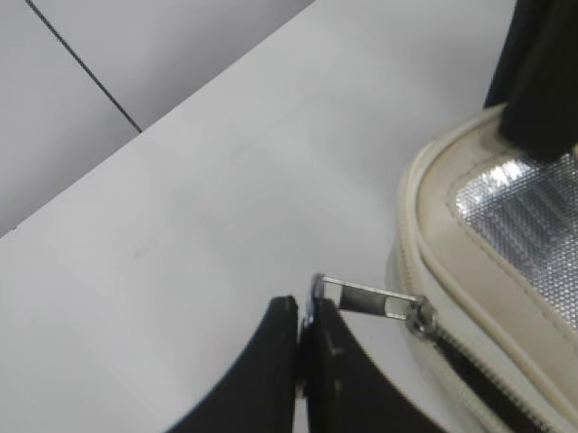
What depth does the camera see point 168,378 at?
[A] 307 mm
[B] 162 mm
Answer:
A
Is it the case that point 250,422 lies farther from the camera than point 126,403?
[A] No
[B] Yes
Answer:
A
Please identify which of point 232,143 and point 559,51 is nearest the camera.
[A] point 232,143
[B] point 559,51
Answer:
B
